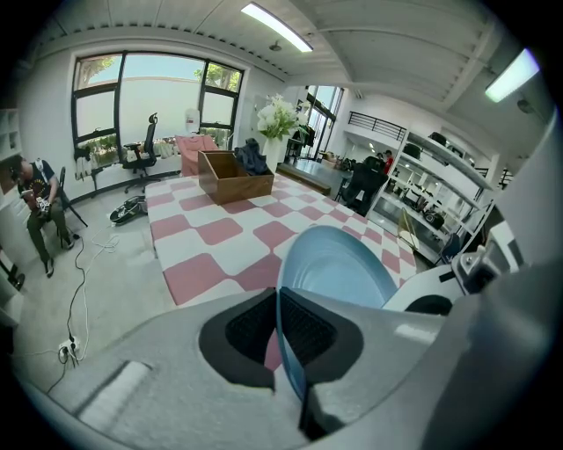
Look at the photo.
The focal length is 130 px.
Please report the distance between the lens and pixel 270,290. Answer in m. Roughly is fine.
0.10m

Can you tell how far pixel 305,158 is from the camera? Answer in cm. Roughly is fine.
506cm

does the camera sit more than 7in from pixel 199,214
yes

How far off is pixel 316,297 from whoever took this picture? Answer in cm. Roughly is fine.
9cm

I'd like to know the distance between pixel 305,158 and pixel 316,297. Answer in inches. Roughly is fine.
226in

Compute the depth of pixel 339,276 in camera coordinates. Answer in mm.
170mm

